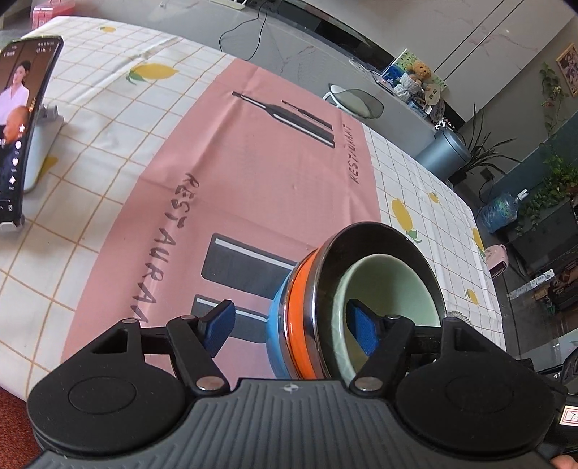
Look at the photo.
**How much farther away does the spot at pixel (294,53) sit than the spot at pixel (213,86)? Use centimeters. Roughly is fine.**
roughly 83 cm

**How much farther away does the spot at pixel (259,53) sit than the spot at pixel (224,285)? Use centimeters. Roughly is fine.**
roughly 96 cm

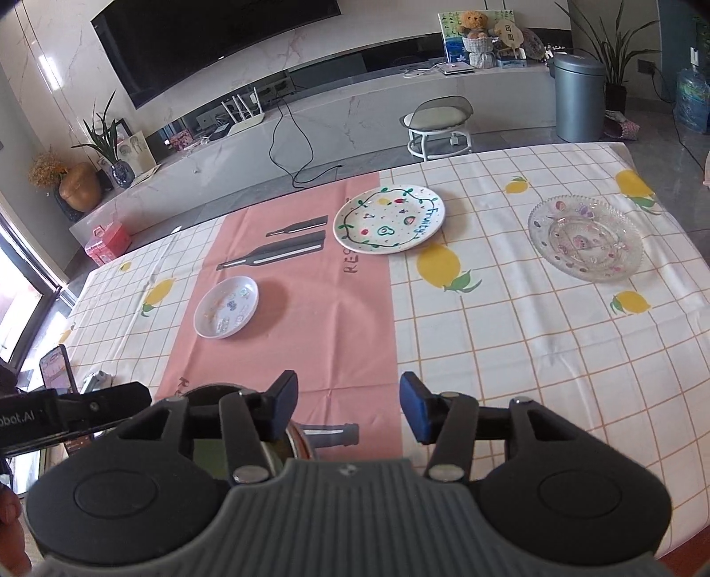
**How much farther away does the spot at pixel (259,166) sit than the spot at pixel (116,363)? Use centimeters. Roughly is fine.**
roughly 109 cm

